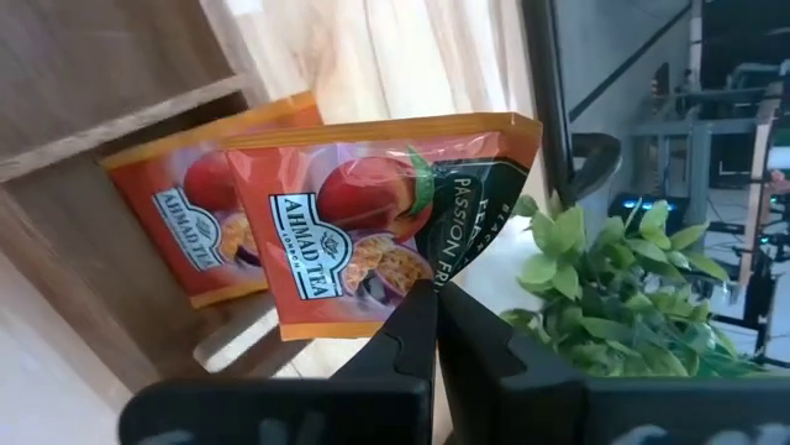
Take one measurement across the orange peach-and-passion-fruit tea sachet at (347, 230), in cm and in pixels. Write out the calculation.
Physical size: about 6.3 cm
Edges: (255, 238), (507, 217)
Apparent size = sqrt((507 - 255)^2 + (238 - 217)^2) = 253 px
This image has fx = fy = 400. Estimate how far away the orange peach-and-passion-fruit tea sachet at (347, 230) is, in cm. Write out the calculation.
Distance from the camera = focal length * physical size / apparent size = 400 * 6.3 / 253 = 10.0 cm
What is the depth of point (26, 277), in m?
0.129
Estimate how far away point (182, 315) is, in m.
0.156
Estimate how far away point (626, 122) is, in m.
2.860
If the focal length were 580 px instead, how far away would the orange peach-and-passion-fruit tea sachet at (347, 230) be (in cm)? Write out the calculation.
Distance from the camera = focal length * physical size / apparent size = 580 * 6.3 / 253 = 14.4 cm
